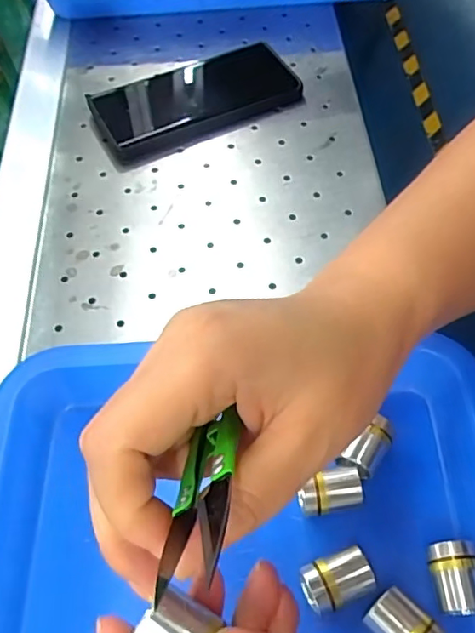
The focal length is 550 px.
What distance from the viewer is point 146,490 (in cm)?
14.2

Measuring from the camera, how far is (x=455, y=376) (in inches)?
11.38

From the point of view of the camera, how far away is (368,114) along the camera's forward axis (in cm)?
156.4

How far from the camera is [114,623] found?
0.171 m

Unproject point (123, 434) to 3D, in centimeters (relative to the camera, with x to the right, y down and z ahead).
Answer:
(-2.9, 3.0, 13.9)

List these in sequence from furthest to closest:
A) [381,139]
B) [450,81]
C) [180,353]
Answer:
[450,81] → [381,139] → [180,353]

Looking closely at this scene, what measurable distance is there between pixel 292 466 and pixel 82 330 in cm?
23.3

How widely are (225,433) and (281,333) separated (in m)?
0.033

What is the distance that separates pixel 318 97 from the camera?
467 mm

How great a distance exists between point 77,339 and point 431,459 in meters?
0.223

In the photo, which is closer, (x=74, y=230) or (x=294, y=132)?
(x=74, y=230)

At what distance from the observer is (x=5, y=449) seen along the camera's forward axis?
0.299 metres

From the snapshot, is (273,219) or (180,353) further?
(273,219)

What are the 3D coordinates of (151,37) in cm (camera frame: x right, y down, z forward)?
(-7.9, -25.7, 54.0)

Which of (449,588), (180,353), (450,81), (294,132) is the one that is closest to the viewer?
(180,353)

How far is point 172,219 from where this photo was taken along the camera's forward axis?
0.401m

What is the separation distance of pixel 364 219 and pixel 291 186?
60 mm

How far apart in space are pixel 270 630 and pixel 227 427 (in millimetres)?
78

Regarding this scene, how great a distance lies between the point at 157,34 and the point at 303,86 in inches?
6.49

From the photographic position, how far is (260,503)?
0.151 metres

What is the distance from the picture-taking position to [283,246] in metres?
0.383

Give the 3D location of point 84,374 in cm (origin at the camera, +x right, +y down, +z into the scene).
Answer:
(-8.4, 3.3, 30.7)

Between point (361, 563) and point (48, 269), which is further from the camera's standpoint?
point (48, 269)
